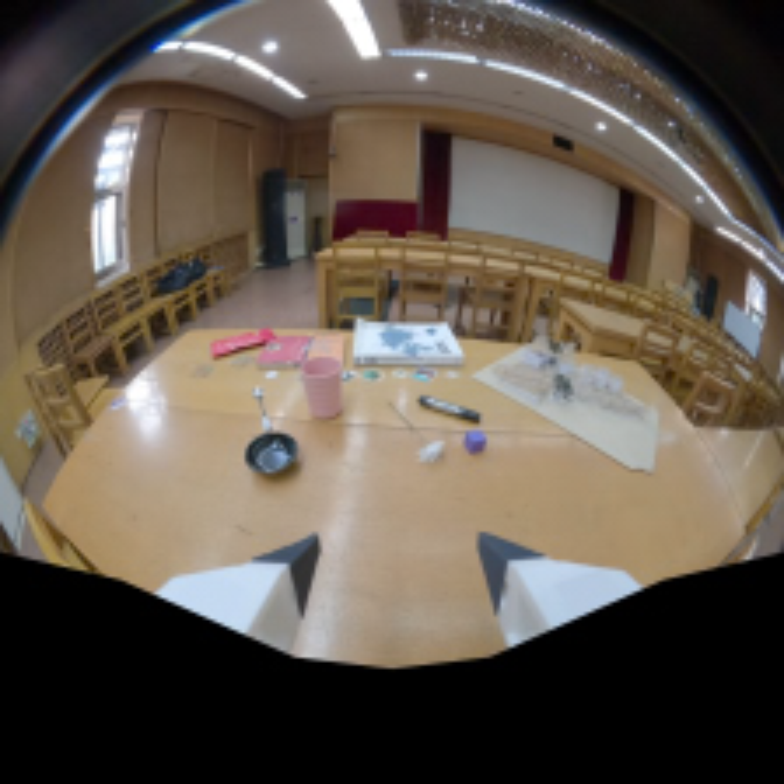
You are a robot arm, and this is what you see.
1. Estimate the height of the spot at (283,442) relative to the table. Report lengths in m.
approximately 0.016 m
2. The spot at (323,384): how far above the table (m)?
approximately 0.081 m
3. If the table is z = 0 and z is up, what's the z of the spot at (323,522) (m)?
approximately 0.000 m
